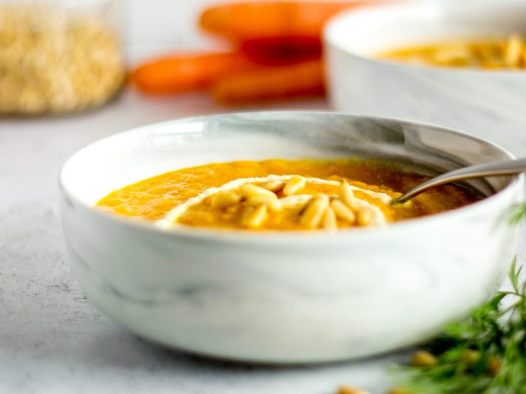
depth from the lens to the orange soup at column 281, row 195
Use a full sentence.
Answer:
Along the camera's viewing axis, the orange soup at column 281, row 195 is 48.1 centimetres out.
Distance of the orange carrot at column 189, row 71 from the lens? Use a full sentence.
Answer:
Relative to the camera, the orange carrot at column 189, row 71 sits at a depth of 82.3 centimetres.
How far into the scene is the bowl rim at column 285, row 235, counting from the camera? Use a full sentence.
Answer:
From where the picture was taken, the bowl rim at column 285, row 235 is about 40.7 centimetres away.
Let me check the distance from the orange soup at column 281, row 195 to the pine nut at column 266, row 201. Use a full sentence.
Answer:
The real-world distance between the orange soup at column 281, row 195 and the pine nut at column 266, row 201 is approximately 3.1 centimetres.
